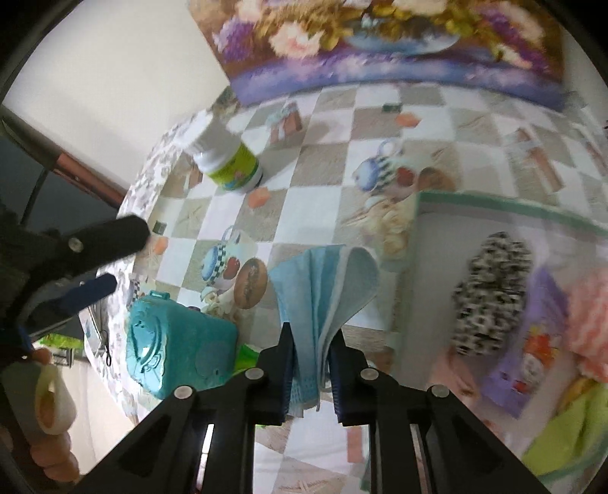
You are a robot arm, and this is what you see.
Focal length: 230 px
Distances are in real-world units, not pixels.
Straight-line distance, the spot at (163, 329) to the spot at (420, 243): 21.2cm.
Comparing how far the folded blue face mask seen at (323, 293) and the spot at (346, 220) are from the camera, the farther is the spot at (346, 220).
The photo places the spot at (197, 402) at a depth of 6.3cm.
